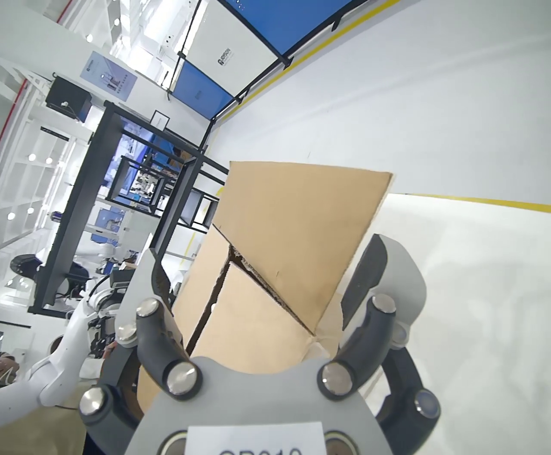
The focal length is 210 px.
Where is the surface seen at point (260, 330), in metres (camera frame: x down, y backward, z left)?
(0.082, -0.170, 0.007)

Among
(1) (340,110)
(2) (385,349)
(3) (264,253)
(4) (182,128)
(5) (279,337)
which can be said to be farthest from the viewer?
(4) (182,128)

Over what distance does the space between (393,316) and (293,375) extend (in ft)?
0.124

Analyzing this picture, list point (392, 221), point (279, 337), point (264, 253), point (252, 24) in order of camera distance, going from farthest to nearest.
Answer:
point (252, 24) → point (392, 221) → point (264, 253) → point (279, 337)

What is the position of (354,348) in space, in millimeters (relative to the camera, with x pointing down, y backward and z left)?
(35, -62, -26)

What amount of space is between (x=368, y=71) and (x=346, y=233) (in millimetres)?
1683

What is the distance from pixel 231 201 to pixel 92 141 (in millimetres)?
687

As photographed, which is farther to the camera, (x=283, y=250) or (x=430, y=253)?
(x=430, y=253)

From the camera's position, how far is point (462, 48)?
0.828 metres

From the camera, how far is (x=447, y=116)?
81.3 centimetres

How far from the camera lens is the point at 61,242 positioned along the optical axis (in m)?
0.703

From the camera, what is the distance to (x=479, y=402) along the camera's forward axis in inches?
6.35

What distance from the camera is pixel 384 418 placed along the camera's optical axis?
65 mm

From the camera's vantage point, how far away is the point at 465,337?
185 millimetres

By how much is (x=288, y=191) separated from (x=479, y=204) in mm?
207

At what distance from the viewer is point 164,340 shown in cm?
6.9

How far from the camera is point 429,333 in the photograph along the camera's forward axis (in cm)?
20.9

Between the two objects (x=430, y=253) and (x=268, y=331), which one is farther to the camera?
(x=430, y=253)

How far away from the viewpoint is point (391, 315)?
0.222 ft

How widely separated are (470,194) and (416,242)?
0.696 metres

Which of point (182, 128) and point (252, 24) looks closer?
point (252, 24)

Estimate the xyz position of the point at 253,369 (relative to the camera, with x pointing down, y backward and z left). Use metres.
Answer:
(0.108, -0.163, 0.012)

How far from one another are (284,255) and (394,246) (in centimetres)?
10.4
